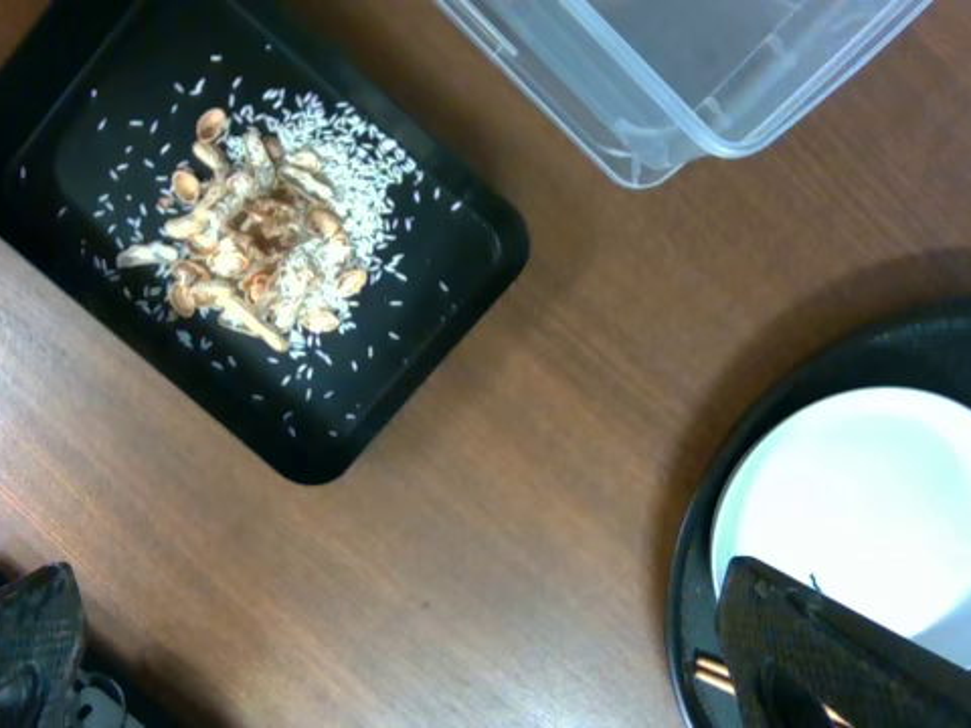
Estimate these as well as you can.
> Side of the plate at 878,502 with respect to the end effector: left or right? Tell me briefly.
Right, that's it.
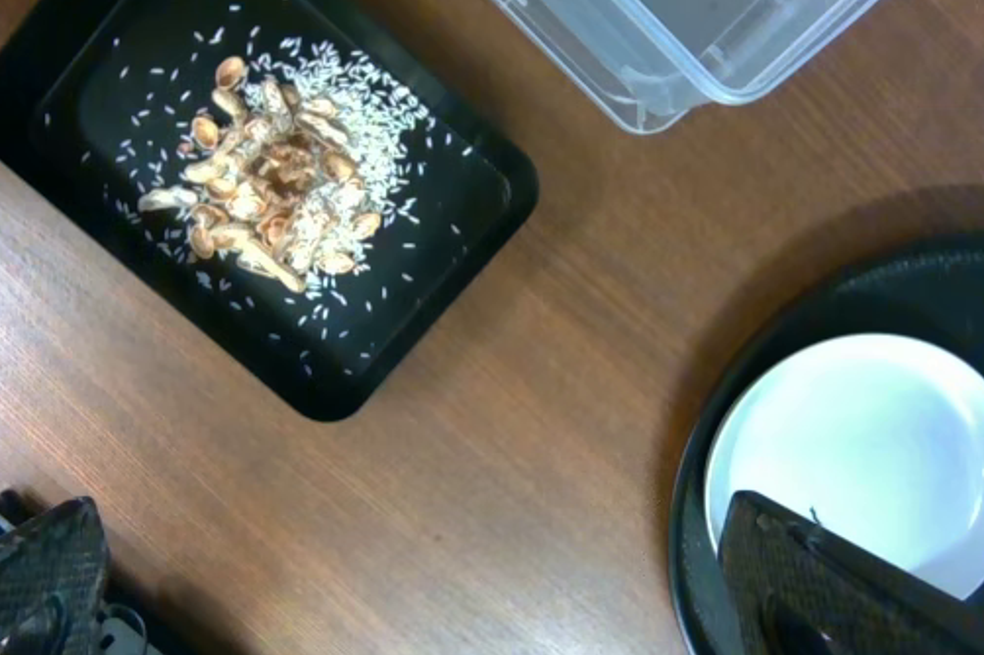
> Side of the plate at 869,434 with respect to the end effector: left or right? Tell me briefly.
Right, that's it.
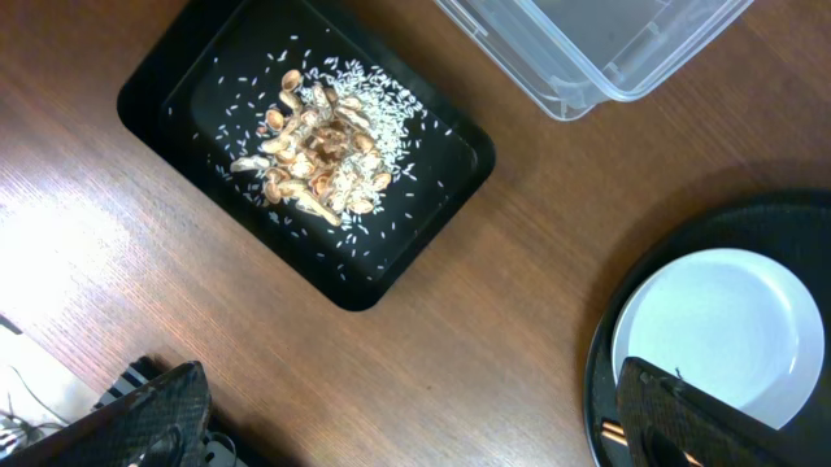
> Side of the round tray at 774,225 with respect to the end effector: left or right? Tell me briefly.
Right, that's it.
